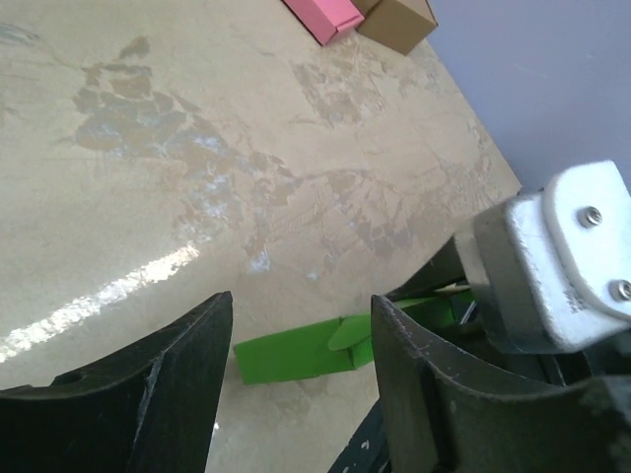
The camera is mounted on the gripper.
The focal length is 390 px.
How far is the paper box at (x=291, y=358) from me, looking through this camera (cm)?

19.1 cm

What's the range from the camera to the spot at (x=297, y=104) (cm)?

38.0 cm

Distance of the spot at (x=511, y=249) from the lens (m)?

0.098 m

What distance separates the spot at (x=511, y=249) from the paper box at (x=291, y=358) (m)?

0.126 m

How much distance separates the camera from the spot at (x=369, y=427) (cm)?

30.4 cm

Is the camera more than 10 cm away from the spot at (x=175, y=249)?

yep

